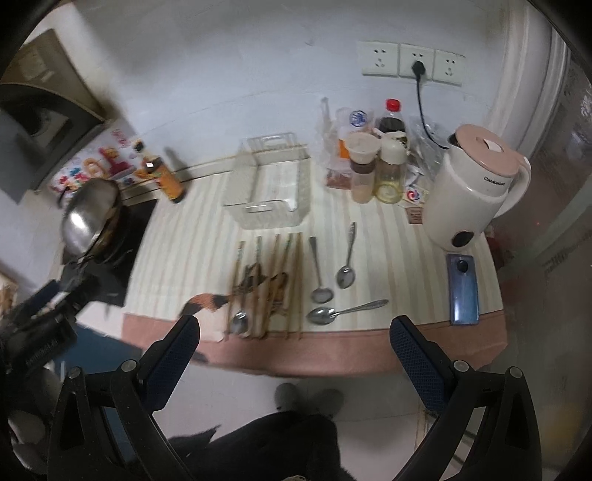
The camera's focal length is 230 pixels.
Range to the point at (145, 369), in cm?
6.3 centimeters.
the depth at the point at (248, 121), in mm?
521 millimeters.
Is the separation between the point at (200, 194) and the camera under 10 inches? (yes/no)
No.
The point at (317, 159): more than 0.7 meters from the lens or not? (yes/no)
No.
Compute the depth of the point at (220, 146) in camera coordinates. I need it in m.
0.596 meters.
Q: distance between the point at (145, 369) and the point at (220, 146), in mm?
659 millimeters.
